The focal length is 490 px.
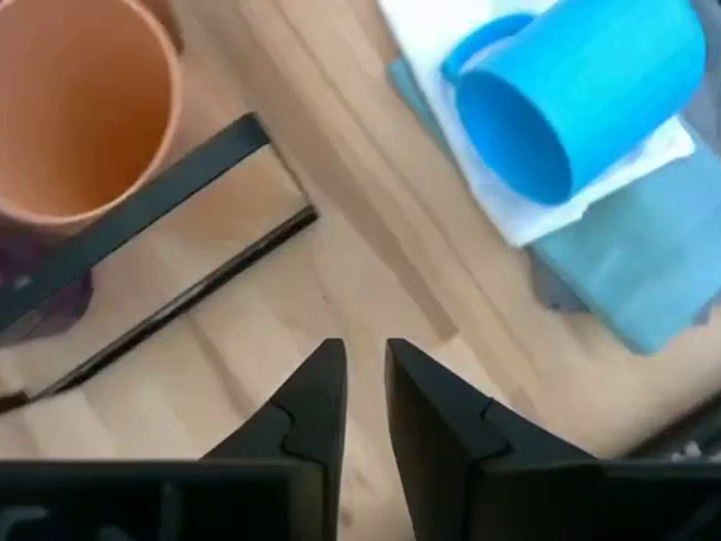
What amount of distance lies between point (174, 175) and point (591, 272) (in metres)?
0.237

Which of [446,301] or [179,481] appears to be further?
[446,301]

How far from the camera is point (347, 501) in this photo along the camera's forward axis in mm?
310

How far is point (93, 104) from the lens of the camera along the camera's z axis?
0.618 feet

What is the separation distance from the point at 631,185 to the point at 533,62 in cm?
11.3

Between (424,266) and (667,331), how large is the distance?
0.452 ft

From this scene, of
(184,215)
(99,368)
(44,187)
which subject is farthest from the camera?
(99,368)

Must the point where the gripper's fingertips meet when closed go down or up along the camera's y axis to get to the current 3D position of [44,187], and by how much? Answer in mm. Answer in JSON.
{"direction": "up", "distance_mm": 50}

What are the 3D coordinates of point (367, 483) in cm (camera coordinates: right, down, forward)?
(0.4, 13.7, 31.1)

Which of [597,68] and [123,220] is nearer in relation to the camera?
[123,220]

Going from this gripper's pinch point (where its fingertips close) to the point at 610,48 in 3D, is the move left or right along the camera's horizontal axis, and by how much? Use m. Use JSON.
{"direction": "right", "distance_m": 0.111}

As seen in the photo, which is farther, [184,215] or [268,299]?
[268,299]

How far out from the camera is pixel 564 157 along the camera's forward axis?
0.234m

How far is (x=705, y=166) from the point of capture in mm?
298

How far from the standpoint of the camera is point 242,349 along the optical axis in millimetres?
313

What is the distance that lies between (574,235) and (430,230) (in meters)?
0.084

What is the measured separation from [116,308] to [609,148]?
10.81 inches

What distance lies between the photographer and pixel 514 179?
0.292 m

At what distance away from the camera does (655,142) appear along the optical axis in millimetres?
293

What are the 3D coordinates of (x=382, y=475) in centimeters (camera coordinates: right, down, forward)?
(1.3, 13.2, 31.2)

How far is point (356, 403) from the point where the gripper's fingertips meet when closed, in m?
0.214

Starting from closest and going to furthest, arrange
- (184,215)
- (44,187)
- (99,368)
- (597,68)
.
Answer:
(44,187)
(597,68)
(184,215)
(99,368)

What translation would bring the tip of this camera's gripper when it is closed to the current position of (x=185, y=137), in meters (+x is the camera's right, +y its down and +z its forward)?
(-0.058, -0.061, 0.040)

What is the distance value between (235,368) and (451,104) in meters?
0.217

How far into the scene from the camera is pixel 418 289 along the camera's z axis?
0.317 m

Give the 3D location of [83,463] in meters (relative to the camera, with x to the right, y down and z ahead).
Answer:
(-0.020, 0.014, 0.034)

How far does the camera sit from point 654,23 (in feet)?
0.761
